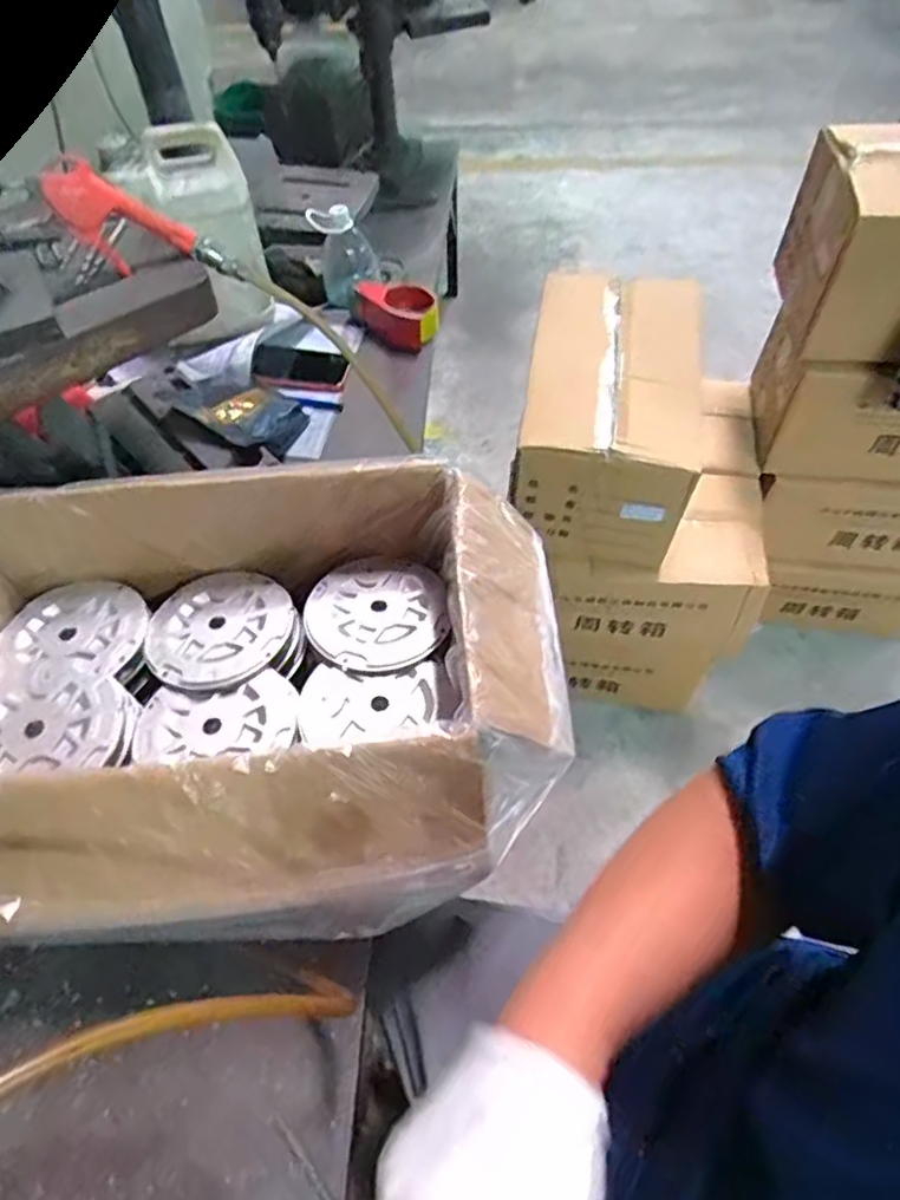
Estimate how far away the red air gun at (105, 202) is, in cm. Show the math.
Edge pixels: (50, 167), (191, 256)
Real size ≈ 14.8 cm
Size in the image = √((191 − 50)² + (256 − 167)²) = 167 px
Focal length ≈ 700 px
Depth = focal length × real size ÷ size in the image = 700 × 14.8 ÷ 167 = 62.0 cm
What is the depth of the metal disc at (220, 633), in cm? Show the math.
Edge pixels: (147, 632), (295, 632)
Real size ≈ 14.1 cm
Size in the image = 295 − 147 = 148 px
Depth = focal length × real size ÷ size in the image = 700 × 14.1 ÷ 148 = 66.7 cm
